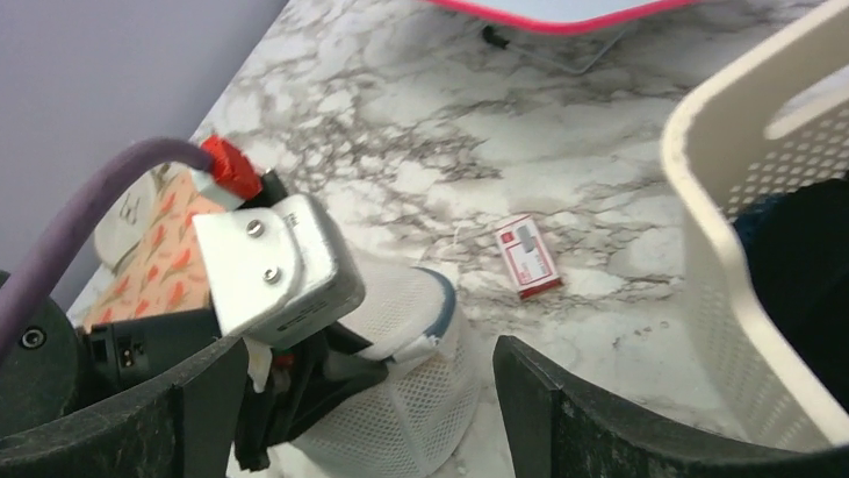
What left-right shift would put the TCP in line with the small red-and-white box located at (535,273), in millimetres? No need to be exact.
Answer:
Roughly 130mm to the right for the small red-and-white box.
What's the z-distance of the small red-and-white box from the camera, in millimetres? No need to be exact.
Answer:
It's about 417mm away.
